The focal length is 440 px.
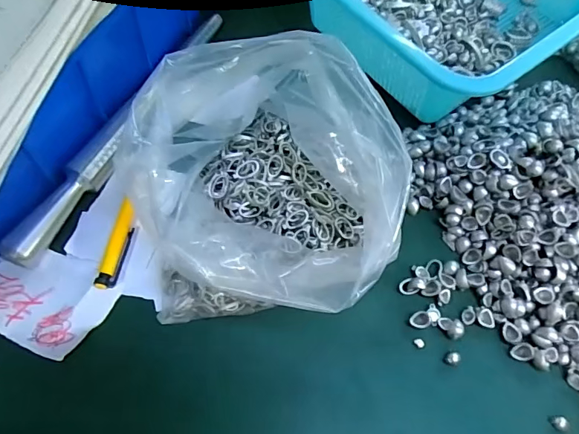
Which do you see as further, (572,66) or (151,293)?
(572,66)

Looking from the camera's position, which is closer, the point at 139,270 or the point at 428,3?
the point at 139,270

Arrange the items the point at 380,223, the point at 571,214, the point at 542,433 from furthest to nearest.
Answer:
the point at 571,214
the point at 542,433
the point at 380,223

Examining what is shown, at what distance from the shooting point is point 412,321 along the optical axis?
0.267 meters

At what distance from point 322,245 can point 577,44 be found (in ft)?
0.995

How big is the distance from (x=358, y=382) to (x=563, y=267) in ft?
0.491

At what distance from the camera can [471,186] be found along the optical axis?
29.8cm

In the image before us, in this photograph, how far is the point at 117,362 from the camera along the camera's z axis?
23.9cm

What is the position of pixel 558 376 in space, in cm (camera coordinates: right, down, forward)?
(16.2, 9.6, 26.4)

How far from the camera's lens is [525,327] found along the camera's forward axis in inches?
10.67

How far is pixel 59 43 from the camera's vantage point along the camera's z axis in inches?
7.64

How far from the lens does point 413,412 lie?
0.811ft

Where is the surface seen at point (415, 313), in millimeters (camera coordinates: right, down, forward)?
(77, 59, 270)

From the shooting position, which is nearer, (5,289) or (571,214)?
(5,289)

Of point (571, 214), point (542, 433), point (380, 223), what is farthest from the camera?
point (571, 214)

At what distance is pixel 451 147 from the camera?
0.310m

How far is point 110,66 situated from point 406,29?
0.238 metres

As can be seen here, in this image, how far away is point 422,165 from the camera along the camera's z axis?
31.6 cm

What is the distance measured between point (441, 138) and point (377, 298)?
0.414 ft

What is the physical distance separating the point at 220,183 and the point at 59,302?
0.114 m

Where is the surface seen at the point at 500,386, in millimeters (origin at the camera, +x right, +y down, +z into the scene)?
(124, 100, 260)

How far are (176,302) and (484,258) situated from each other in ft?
0.644

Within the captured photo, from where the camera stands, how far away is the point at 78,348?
0.237m
